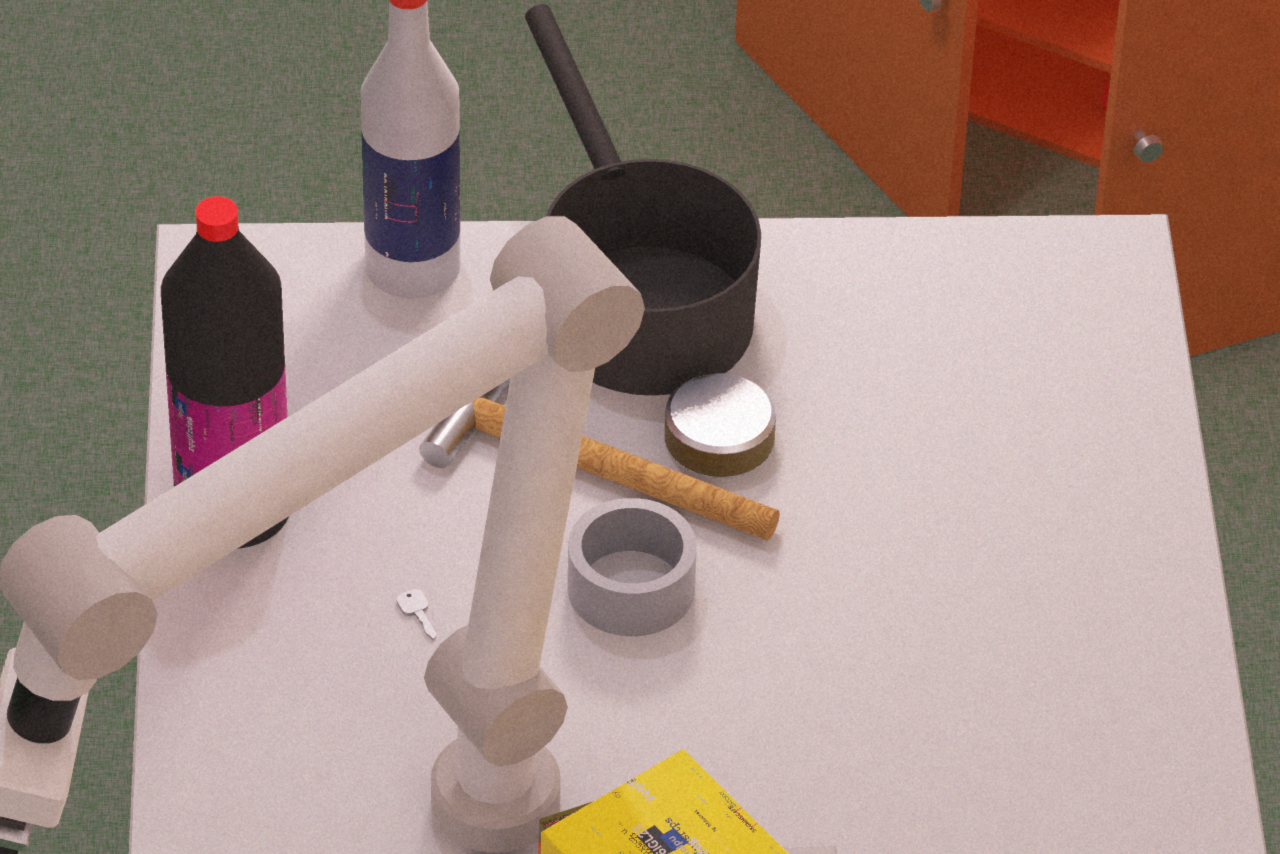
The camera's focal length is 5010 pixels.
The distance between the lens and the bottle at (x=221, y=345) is 3.62 m.
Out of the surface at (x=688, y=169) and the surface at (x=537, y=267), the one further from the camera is the surface at (x=688, y=169).
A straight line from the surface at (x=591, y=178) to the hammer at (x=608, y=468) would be 0.26 m long.
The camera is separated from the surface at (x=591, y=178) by 3.93 m.
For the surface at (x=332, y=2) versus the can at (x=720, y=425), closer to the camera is the can at (x=720, y=425).
